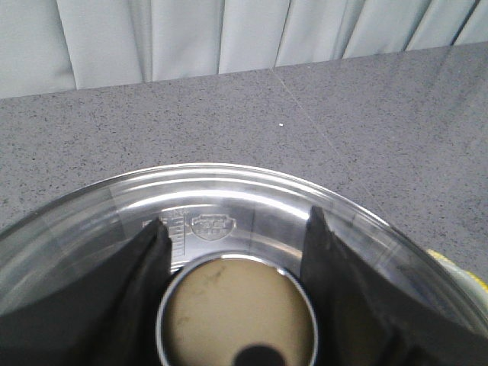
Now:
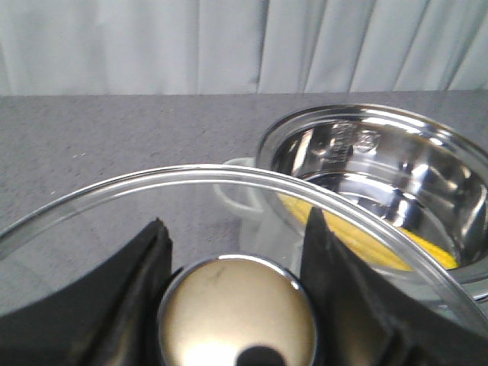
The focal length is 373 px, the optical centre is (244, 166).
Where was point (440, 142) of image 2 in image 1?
hidden
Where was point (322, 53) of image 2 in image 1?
[167, 23]
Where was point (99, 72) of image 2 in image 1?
out of view
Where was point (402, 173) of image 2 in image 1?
hidden
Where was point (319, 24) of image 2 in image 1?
out of view
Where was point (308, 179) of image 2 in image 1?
hidden
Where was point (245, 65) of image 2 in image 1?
[41, 48]
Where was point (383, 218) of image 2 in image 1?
hidden
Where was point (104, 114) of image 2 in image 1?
out of view
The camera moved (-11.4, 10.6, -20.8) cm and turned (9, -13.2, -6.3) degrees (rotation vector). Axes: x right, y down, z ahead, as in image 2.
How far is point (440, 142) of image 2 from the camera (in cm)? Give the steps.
Same point in image 1: hidden, so can't triangulate
Estimated depth ≈ 39.6 cm
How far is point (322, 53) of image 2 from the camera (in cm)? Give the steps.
Same point in image 1: (167, 23)
Lens distortion: small
Without the rotation = (167, 23) rotated by (-9, 13.2, 6.3) degrees = (267, 86)
Disparity in x = 267 − 322 = -55 px
Pixels from centre = 267 − 244 = 23 px
Depth = (focal length × move right − pixels from centre × move ahead) / disparity = (373 × (-11.4) − 23 × (-20.8)) / (-55) = (-4252.2 − (-478.4)) / (-55) = -3773.8 / (-55) = 68.6 cm
